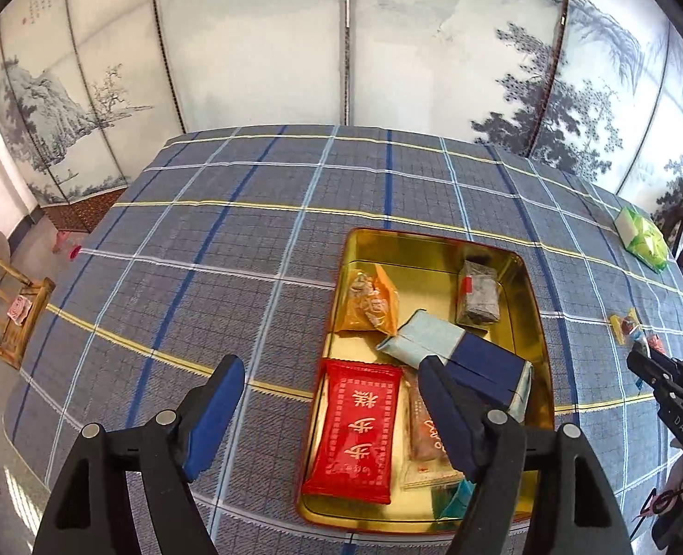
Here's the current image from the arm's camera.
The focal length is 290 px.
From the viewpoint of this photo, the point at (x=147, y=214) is 34.8 centimetres away.
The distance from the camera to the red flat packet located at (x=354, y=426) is 18.1 centimetres.
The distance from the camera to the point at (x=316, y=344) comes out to 23.6 centimetres.
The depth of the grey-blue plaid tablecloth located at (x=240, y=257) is 29.5 centimetres.
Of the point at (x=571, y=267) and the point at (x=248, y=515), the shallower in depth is the point at (x=248, y=515).
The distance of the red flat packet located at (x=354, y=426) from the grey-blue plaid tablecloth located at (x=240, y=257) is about 20.7 centimetres.
